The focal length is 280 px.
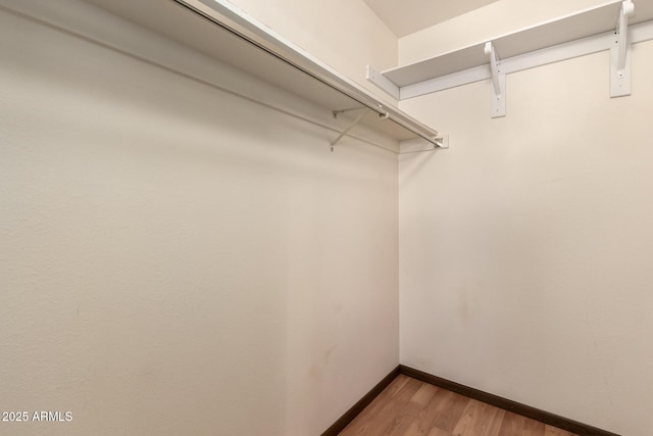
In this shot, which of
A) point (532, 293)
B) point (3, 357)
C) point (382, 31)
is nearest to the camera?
point (3, 357)

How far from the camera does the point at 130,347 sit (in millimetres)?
827

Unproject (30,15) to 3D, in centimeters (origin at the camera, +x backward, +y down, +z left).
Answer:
(-67, -48, 70)

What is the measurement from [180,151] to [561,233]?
1.97 m

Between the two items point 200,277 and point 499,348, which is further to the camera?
point 499,348

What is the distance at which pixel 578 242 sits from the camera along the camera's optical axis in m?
1.56

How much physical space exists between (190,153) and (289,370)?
1029 millimetres

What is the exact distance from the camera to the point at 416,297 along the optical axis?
212 cm

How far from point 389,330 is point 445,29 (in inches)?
86.9

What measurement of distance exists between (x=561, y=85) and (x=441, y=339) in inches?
69.0

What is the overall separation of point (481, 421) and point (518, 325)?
611 mm

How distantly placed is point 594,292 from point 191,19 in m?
2.20

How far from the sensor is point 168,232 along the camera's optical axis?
36.1 inches

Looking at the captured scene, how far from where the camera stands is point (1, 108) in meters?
0.64

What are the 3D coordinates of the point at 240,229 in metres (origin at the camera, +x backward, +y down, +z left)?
(-1.12, 0.04, 0.34)

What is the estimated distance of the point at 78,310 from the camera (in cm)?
74

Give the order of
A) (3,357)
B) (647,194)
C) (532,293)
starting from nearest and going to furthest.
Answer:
(3,357) < (647,194) < (532,293)

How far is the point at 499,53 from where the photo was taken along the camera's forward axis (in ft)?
5.57

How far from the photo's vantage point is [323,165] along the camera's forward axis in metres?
1.52

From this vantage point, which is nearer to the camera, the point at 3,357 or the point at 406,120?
the point at 3,357

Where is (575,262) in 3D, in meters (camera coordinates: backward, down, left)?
(-1.57, 0.25, -1.39)

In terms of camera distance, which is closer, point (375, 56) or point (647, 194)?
point (647, 194)

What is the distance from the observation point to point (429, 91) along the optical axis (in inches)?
81.1
